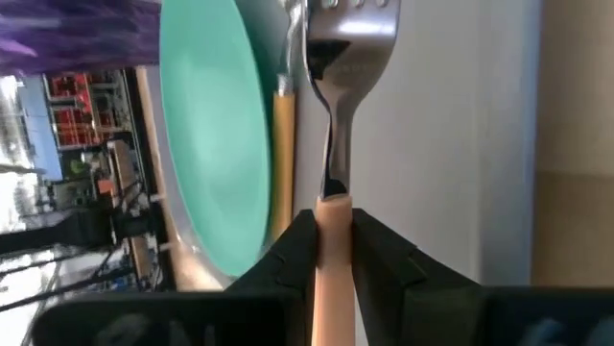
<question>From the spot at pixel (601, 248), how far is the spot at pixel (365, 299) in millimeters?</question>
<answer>61</answer>
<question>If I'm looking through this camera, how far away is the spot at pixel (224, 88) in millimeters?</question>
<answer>254</answer>
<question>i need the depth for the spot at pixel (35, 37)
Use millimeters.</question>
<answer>272</answer>
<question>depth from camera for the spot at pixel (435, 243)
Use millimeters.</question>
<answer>117</answer>
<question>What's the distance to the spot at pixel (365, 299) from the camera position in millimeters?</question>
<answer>86</answer>
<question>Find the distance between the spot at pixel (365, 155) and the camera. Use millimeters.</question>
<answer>139</answer>
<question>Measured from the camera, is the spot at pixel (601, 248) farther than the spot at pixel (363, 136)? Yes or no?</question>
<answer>no</answer>
